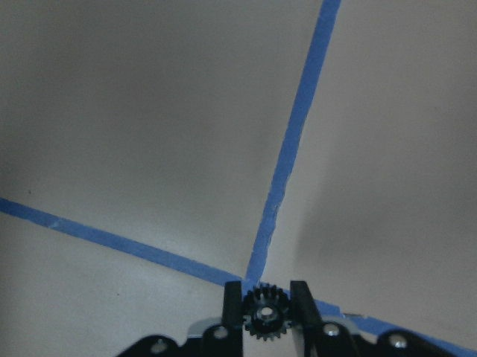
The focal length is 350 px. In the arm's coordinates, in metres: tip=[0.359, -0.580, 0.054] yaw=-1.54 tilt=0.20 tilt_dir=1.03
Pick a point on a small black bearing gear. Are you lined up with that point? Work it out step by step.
Small black bearing gear: pixel (265, 304)
Going straight down, the gripper lands at: (265, 303)
Error right in the picture ≈ 0.002 m
Error up in the picture ≈ 0.005 m
Picture right, in the arm's axes = (cos(yaw), sin(yaw)) = (cos(-1.54), sin(-1.54)) = (0.031, -1.000)
Picture up, in the arm's axes = (-sin(yaw), cos(yaw)) = (1.000, 0.031)
Move = error right × picture right + error up × picture up = 0.002 × (0.031, -1.000) + 0.005 × (1.000, 0.031) = (0.005, -0.002) m
New position = tip + move = (0.359, -0.580) + (0.005, -0.002) = (0.364, -0.582) m
Length of the move = √(0.005² + (-0.002)²) = 0.005 m
Lined up (within 0.02 m)? 0.005 < 0.02, so yes
